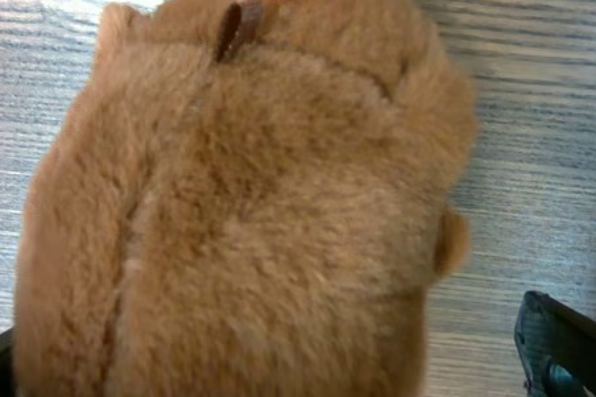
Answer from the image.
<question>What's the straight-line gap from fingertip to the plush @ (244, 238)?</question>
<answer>~3.9 cm</answer>
